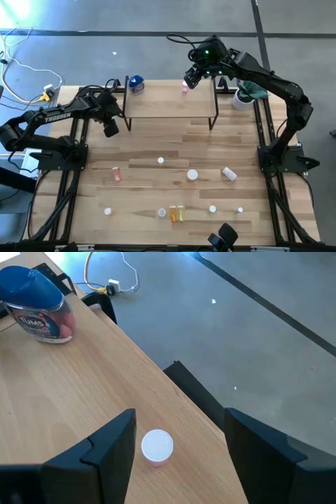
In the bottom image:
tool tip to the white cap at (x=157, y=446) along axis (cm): 5.8
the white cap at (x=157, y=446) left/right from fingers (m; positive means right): -0.014
